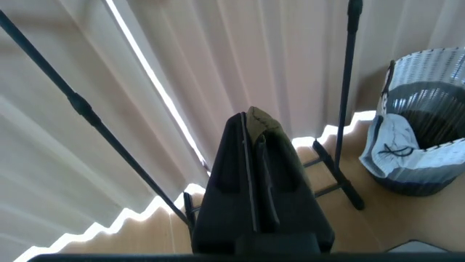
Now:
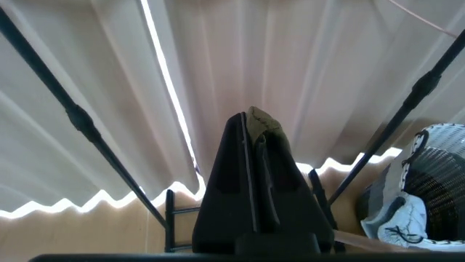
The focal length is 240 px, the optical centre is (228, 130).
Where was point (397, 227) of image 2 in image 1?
[385, 145]
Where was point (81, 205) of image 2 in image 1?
[108, 226]
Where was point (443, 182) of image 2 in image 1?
[439, 113]
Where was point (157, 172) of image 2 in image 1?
[170, 176]
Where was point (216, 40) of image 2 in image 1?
[180, 27]
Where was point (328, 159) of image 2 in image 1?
[326, 126]
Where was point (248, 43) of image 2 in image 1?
[206, 22]
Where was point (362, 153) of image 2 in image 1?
[356, 113]
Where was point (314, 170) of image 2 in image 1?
[316, 141]
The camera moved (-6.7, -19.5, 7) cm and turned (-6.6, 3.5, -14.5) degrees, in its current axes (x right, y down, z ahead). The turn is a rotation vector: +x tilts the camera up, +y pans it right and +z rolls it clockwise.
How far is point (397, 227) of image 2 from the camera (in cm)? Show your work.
In image 1: (385, 145)
Lens distortion: small
With the camera's turn undone = (385, 145) rotated by (6.6, -3.5, 14.5) degrees = (359, 153)
Disparity in y = 153 − 227 = -74 px
Pixels from centre = 153 − 130 = 23 px
Depth = (focal length × move down − pixels from centre × move ahead) / disparity = (240 × (-19.5) − 23 × 7) / (-74) = (-4680 − 161) / (-74) = -4841 / (-74) = 65.4 cm
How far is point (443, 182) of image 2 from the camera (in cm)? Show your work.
In image 1: (439, 113)
Lens distortion: small
With the camera's turn undone = (439, 113) rotated by (6.6, -3.5, 14.5) degrees = (416, 136)
Disparity in y = 136 − 182 = -46 px
Pixels from centre = 136 − 130 = 6 px
Depth = (focal length × move down − pixels from centre × move ahead) / disparity = (240 × (-19.5) − 6 × 7) / (-46) = (-4680 − 42) / (-46) = -4722 / (-46) = 102.7 cm
